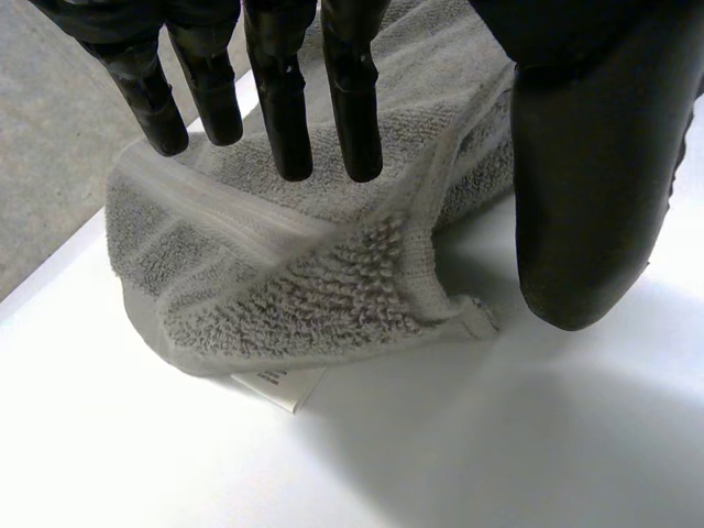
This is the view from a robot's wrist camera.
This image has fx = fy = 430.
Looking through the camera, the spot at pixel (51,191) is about 587 mm away.
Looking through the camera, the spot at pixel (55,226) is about 596 mm away.
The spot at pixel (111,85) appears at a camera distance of 607 mm.
